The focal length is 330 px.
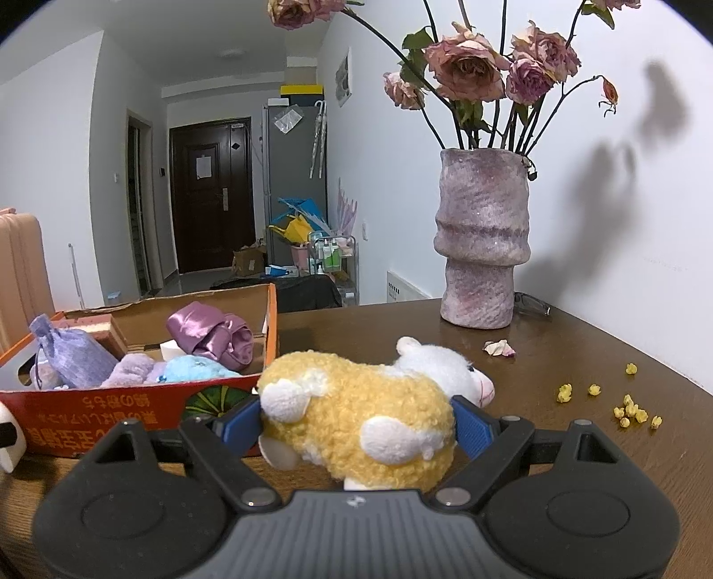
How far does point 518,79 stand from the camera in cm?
25.0

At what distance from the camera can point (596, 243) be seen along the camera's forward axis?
0.421 meters

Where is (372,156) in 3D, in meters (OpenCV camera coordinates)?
(0.074, -0.815, 1.495)

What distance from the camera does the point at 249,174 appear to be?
13.369 ft

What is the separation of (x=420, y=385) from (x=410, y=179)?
115.1 cm

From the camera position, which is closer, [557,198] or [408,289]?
[557,198]

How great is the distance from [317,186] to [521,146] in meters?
2.651

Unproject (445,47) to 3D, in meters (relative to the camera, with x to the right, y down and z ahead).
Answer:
(0.074, -0.231, 0.201)

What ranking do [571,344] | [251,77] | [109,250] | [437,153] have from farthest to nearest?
1. [251,77]
2. [109,250]
3. [437,153]
4. [571,344]

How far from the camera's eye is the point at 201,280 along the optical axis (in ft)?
12.560

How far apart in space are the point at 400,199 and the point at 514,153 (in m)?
0.940

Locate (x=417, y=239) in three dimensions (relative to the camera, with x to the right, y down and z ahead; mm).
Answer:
(213, -289, 1137)

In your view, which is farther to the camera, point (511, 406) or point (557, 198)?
point (557, 198)

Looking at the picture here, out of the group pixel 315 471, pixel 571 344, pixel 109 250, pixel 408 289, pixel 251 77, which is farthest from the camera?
pixel 251 77

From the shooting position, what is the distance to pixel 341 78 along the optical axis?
1801 millimetres

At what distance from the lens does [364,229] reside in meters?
1.789

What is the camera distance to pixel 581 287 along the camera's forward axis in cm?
46.9

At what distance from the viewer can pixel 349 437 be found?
110 millimetres

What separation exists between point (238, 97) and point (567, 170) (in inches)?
182.97

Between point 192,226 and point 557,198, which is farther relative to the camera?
point 192,226

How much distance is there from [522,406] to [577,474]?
0.798ft

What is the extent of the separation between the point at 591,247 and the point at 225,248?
462.1cm

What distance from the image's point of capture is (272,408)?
0.117 m
